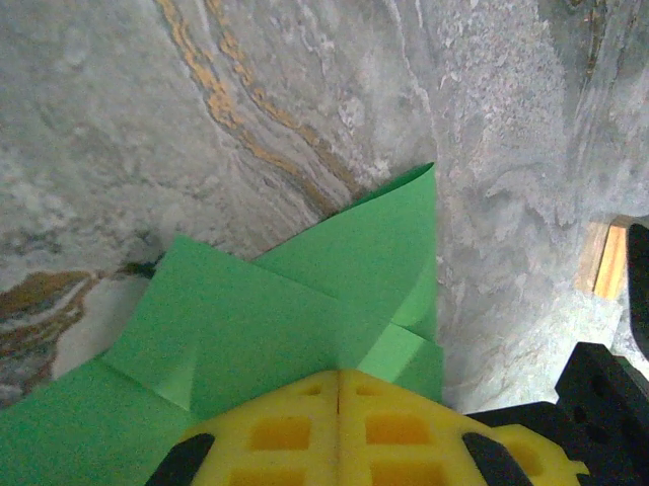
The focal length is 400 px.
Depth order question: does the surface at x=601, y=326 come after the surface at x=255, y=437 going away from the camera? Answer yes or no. yes
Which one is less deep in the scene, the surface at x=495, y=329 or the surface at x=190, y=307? the surface at x=190, y=307
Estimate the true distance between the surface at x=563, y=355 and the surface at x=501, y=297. 184 millimetres
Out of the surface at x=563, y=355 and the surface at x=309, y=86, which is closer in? the surface at x=309, y=86
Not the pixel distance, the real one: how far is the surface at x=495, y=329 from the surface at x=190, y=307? 145 millimetres
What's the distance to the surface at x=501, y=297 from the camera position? 164 millimetres
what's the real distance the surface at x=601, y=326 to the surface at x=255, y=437 460 millimetres
